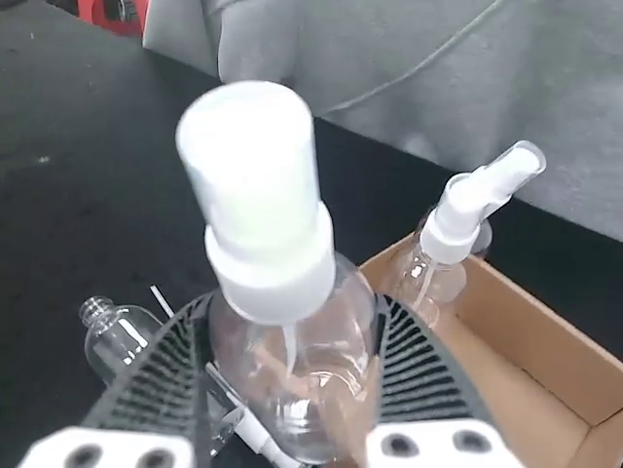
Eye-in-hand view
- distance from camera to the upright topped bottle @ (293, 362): 4.3 in.
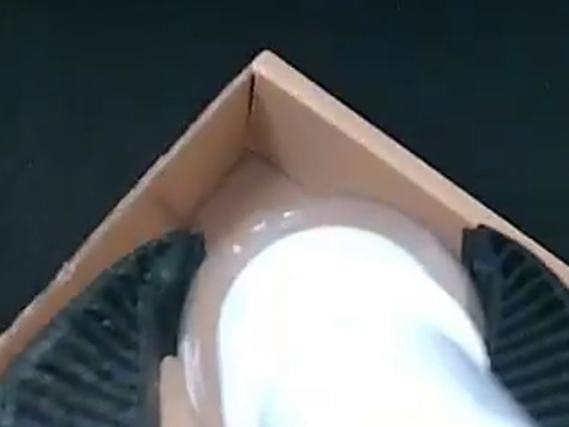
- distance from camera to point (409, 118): 9.8 in.
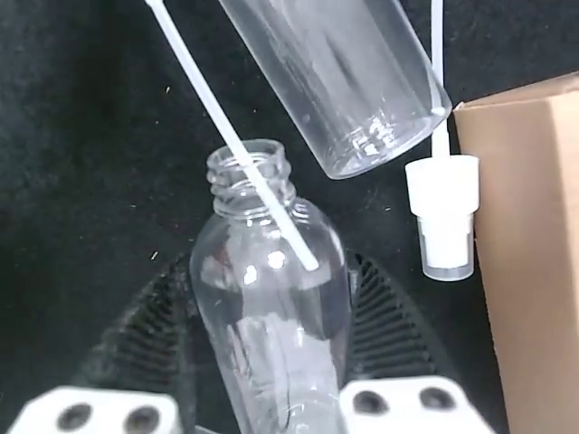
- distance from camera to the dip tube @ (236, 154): 4.3 in.
